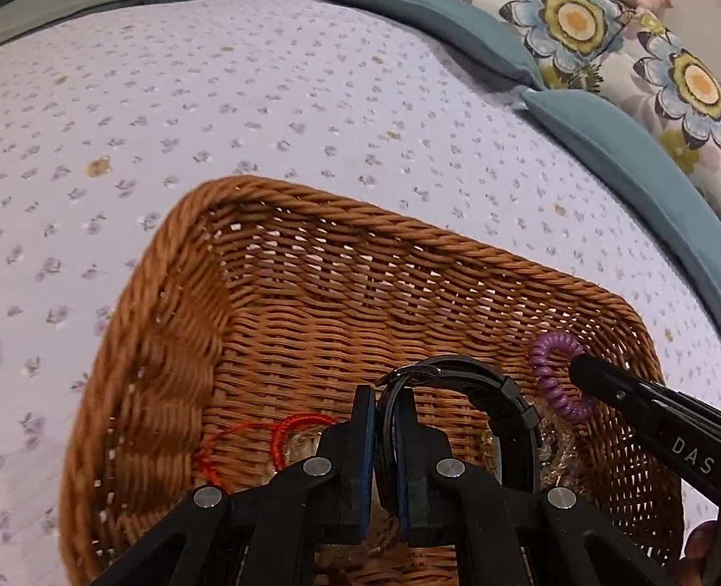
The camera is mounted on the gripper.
Find the depth of the basket at (303, 233). Round it.

16 cm.

From the camera's point of view, which is nearer: the black watch at (476, 389) or the spot at (133, 361)?

The spot at (133, 361).

does the spot at (260, 109) sit closer to the lens than the spot at (315, 536) does

Nope.

